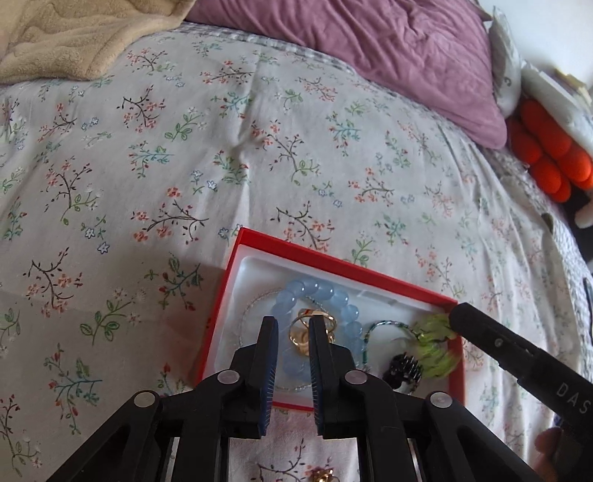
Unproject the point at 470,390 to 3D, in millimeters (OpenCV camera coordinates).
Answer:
(179, 146, 210)

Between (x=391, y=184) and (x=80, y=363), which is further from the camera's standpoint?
(x=391, y=184)

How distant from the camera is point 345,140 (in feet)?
0.970

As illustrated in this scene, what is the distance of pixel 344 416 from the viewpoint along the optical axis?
0.065m

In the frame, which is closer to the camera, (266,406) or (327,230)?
(266,406)

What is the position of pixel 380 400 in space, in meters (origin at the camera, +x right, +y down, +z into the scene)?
(0.024, 0.043, 0.066)

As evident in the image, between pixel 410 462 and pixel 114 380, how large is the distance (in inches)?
6.52

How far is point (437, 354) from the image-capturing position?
17.2 cm

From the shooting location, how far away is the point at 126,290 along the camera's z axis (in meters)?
0.158

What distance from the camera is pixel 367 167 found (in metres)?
0.302

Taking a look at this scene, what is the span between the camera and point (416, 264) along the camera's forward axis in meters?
0.269

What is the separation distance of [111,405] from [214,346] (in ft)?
0.286

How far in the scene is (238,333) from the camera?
145mm

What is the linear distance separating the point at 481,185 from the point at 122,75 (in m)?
0.547

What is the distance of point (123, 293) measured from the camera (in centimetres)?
15.6

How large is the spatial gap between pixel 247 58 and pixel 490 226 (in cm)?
44.2

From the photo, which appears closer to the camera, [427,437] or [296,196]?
[427,437]

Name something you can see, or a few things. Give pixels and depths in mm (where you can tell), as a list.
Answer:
- orange cushion [545, 152]
- red box [237, 260]
- pale blue bead bracelet [315, 291]
- purple pillow [371, 41]: 406 mm
